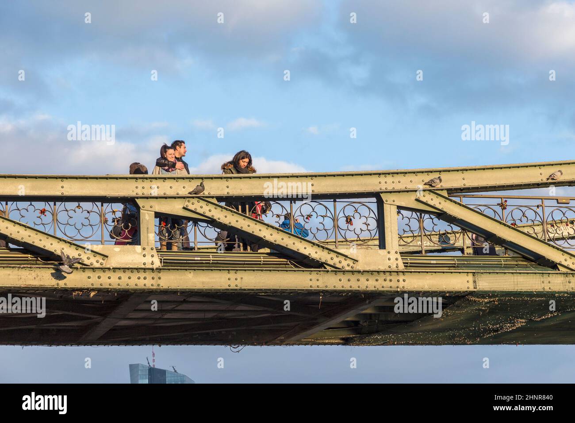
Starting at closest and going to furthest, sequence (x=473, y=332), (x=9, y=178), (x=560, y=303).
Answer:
(x=9, y=178)
(x=560, y=303)
(x=473, y=332)

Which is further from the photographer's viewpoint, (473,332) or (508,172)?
(473,332)

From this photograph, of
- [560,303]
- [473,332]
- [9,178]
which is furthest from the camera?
[473,332]

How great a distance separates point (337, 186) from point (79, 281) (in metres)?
5.08

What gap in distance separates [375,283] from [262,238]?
2329mm

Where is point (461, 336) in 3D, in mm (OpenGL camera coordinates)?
(4696, -3380, -23812)

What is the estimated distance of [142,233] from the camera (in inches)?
634

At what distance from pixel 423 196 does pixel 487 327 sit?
6.45 metres

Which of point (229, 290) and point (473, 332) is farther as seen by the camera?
point (473, 332)

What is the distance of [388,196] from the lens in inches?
667

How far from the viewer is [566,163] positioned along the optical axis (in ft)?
57.9

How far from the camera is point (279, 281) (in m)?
16.4

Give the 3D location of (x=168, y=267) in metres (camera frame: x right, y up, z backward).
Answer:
(-2.18, -1.03, -16.14)

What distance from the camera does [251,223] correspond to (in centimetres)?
1633

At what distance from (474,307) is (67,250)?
865cm

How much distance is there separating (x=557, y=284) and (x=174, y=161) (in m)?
8.02

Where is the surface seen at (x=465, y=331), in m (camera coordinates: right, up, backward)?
(4.61, -3.10, -22.78)

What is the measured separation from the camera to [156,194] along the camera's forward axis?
16250 millimetres

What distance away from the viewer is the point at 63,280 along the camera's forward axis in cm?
1556

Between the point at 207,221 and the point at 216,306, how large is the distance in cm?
419

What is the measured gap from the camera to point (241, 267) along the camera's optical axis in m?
16.5

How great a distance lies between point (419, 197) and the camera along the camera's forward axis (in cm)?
1695

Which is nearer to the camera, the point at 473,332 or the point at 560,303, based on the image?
the point at 560,303
